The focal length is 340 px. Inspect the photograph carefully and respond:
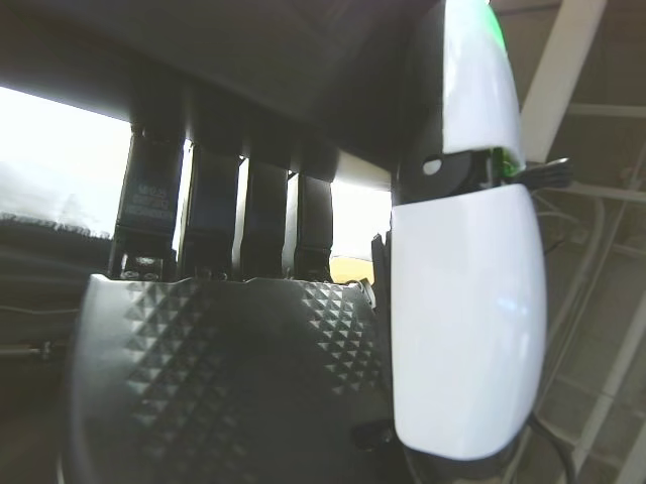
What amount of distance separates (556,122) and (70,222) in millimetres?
2176

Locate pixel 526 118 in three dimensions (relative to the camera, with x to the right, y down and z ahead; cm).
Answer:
(109.0, -83.5, 187.0)

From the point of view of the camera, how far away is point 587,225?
2.138 m

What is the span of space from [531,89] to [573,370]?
181.8 cm

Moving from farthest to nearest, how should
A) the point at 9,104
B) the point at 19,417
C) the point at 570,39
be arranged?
the point at 570,39, the point at 19,417, the point at 9,104

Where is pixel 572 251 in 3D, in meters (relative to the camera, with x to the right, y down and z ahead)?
(1.584, -0.096, 2.191)

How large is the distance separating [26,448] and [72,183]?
36.1 cm

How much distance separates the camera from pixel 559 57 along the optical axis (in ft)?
5.734

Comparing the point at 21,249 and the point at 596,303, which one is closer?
the point at 21,249

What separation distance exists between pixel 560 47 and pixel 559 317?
159.4cm

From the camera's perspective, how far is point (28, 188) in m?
0.282

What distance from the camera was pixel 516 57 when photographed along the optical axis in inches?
78.94

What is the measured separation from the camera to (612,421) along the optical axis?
1.894m

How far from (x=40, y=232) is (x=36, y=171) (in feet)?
0.187

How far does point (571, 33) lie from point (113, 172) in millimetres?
2326

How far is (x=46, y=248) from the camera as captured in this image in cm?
31.4

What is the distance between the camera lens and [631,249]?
2053 millimetres

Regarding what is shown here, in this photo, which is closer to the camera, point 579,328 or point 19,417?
point 19,417

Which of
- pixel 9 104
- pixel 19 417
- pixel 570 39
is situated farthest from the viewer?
pixel 570 39

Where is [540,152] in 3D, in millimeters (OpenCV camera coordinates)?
(1147, -629, 1837)

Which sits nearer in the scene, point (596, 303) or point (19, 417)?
point (19, 417)

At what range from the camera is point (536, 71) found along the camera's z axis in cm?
181.8

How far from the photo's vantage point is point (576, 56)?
170.2cm
